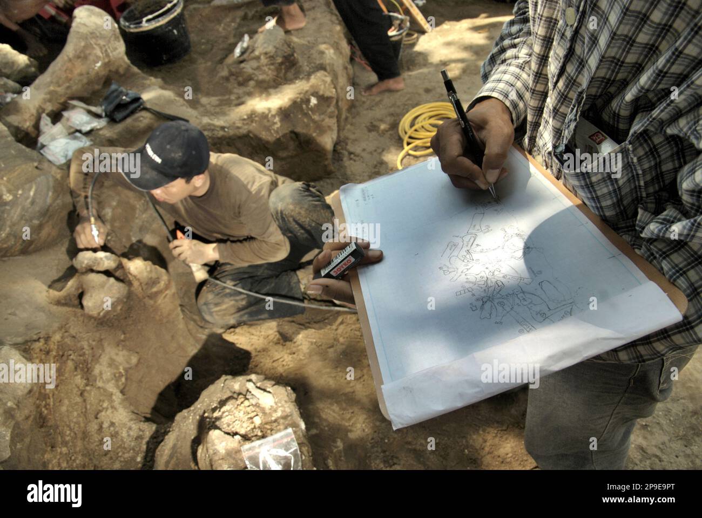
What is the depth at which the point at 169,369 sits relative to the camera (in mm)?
3219

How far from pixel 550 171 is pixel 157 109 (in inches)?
143

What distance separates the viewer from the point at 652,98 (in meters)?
1.00

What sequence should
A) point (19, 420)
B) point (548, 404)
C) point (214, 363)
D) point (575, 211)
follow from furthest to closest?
point (214, 363) → point (19, 420) → point (548, 404) → point (575, 211)

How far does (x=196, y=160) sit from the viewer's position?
2.67 meters

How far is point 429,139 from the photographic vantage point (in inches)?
185

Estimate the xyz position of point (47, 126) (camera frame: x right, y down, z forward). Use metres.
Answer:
(-2.47, -1.08, 3.54)

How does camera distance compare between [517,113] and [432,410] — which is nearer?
[432,410]

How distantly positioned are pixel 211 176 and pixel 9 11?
378cm

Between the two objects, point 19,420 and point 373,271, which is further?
point 19,420

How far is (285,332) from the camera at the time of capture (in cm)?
358

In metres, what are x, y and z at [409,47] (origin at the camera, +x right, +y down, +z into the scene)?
(0.86, -3.12, 6.39)

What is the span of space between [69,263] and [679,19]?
337 cm

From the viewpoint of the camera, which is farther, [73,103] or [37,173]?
[73,103]

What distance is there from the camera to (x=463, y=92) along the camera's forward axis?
17.6ft

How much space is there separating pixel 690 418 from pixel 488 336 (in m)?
2.41

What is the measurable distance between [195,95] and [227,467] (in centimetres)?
348

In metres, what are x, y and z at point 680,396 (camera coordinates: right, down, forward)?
(2.07, 0.86, 2.72)

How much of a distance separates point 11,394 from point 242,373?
4.85ft

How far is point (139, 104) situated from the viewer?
12.2 ft

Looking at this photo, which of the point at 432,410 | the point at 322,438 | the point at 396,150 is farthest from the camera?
the point at 396,150

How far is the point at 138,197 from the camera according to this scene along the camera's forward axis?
3.42 metres

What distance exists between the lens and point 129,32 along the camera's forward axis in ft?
14.7
